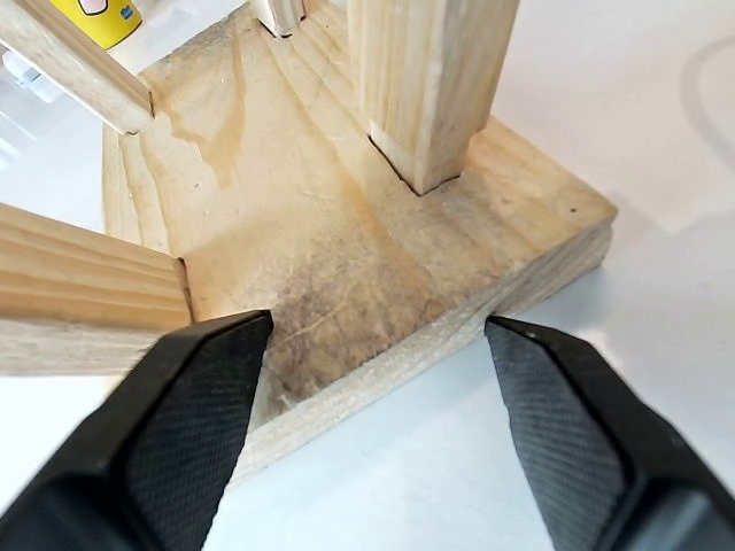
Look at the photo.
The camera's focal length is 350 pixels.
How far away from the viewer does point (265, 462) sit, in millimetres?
about 116 mm

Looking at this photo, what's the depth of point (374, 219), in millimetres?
about 108 mm

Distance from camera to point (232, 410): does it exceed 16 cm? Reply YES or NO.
NO

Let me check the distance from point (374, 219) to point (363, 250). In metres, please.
about 0.012 m

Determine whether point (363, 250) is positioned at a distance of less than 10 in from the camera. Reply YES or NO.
YES

